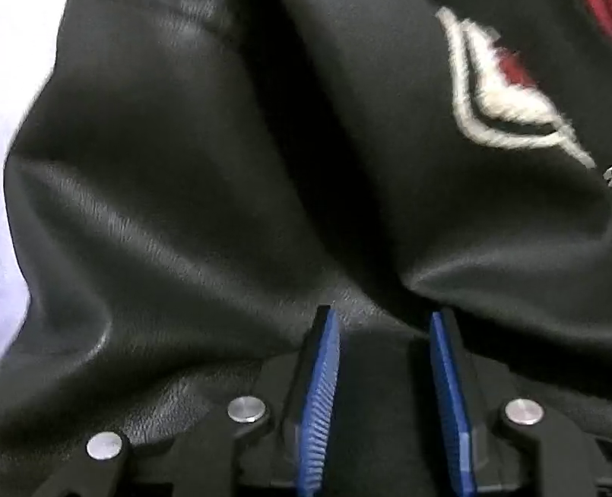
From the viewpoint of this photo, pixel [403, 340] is five inches away.
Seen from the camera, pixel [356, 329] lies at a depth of five inches.
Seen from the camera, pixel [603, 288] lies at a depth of five inches.
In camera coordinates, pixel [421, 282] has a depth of five inches.
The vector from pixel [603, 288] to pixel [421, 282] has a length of two inches.
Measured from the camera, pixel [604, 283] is five inches away.
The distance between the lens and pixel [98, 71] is five inches.
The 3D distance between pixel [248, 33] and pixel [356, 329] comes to four inches.
